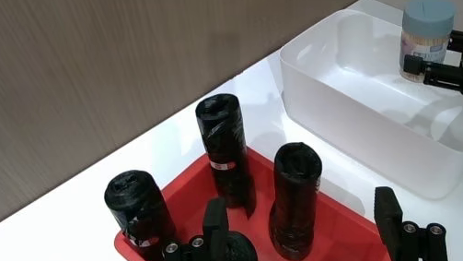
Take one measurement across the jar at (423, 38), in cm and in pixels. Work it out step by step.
Physical size ≈ 4.6 cm
Edges: (402, 36), (447, 42)
Apparent size = √((447 − 402)² + (42 − 36)²) = 45 px
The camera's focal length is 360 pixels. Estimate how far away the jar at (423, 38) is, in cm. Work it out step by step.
Distance from the camera = focal length × physical size ÷ apparent size = 360 × 4.6 ÷ 45 = 36.8 cm
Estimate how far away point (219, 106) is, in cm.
37.9
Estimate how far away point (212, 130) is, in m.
0.365
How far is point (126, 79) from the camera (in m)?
0.491
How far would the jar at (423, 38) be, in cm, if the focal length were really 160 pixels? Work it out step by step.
Distance from the camera = focal length × physical size ÷ apparent size = 160 × 4.6 ÷ 45 = 16.4 cm
